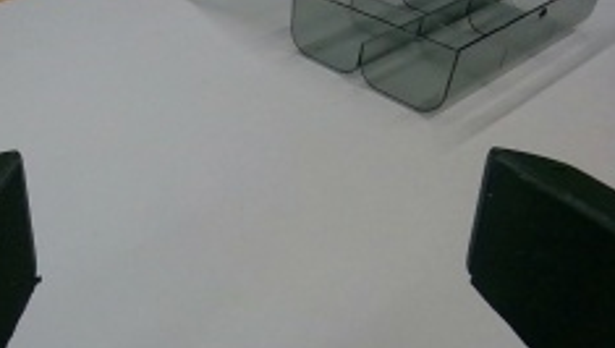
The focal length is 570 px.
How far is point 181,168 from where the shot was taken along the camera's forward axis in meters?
0.300

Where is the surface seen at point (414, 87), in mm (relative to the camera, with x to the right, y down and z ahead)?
(61, -50, 352)

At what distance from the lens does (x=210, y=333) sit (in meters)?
0.220

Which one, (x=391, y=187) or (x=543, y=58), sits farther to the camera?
(x=543, y=58)

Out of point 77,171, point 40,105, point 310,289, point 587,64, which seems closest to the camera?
point 310,289

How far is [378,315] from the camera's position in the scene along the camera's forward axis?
0.236 m

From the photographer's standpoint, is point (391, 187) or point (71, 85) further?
point (71, 85)

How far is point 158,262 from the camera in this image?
0.247 metres

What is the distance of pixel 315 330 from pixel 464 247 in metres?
0.086

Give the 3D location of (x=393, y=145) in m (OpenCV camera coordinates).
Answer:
(0.046, -0.016, 0.332)

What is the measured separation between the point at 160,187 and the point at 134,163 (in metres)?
0.025

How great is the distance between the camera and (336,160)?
0.316 meters

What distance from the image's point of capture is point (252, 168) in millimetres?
305

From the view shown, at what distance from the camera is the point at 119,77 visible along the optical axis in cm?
37.2

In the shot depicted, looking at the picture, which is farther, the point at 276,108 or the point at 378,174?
the point at 276,108

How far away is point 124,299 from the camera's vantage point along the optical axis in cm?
22.8

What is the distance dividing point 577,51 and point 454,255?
24.1 centimetres

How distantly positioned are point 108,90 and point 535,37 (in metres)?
0.279

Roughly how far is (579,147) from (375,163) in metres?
0.116

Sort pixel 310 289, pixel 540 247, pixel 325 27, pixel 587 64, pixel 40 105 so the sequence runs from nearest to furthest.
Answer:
pixel 540 247 → pixel 310 289 → pixel 40 105 → pixel 325 27 → pixel 587 64

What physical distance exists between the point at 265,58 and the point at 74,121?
14.1 centimetres

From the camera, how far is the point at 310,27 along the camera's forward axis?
38.8 centimetres

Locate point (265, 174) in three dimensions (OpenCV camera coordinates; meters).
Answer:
(-0.023, 0.000, 0.302)
